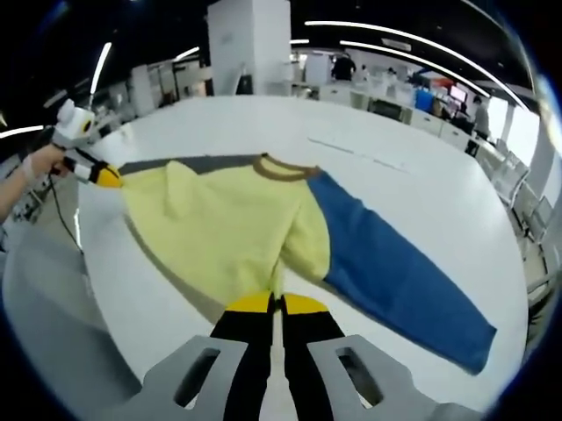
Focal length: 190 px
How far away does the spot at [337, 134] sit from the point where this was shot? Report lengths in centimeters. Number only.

51.0

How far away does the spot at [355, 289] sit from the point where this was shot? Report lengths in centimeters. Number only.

17.6

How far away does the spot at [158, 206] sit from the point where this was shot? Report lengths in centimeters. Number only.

25.7

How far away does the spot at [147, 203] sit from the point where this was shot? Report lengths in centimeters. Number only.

25.5

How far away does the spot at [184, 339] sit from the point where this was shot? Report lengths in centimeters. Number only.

13.8

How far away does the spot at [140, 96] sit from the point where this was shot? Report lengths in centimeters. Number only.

377.5

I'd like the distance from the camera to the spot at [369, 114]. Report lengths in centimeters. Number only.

76.7

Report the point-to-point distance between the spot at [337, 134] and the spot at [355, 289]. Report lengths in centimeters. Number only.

47.1

